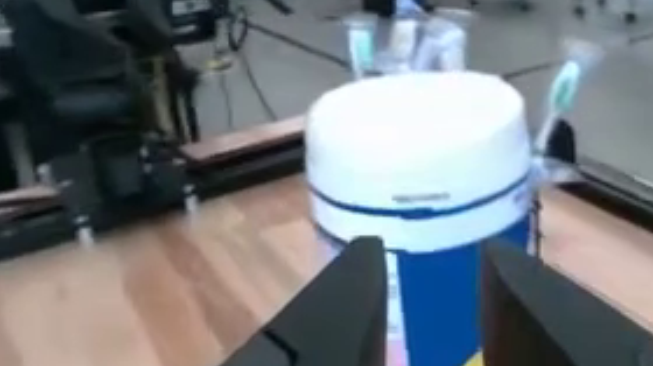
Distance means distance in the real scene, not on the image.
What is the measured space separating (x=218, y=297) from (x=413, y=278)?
32.0 cm

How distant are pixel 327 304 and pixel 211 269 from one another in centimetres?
60.5

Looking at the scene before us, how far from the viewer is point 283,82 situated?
3.807 m

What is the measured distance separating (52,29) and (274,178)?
0.400m

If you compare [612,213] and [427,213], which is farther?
[612,213]

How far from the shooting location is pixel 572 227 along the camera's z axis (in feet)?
2.162

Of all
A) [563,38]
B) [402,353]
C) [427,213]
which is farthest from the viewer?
[563,38]

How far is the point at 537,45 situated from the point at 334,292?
15.050 feet

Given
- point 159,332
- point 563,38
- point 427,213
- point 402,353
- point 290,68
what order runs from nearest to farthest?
point 427,213 < point 402,353 < point 159,332 < point 290,68 < point 563,38

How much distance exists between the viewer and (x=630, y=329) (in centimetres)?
7.5

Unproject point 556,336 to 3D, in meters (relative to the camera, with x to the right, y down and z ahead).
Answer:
(0.023, 0.015, 0.074)

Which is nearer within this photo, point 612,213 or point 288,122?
point 612,213

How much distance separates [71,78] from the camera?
18.83 inches

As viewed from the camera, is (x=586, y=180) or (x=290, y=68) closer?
(x=586, y=180)

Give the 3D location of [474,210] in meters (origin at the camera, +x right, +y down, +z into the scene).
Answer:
(0.065, 0.012, 0.330)

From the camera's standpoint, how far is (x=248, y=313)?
23.69 inches

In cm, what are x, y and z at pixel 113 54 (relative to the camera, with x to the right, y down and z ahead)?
(-12.9, -7.8, 46.1)

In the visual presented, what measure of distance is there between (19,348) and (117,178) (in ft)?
0.692

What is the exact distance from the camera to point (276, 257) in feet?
2.227

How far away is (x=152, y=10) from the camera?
48.9 centimetres

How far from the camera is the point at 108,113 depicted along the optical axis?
2.369 feet

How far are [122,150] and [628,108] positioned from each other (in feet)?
10.105

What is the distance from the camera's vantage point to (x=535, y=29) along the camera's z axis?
4.750 m
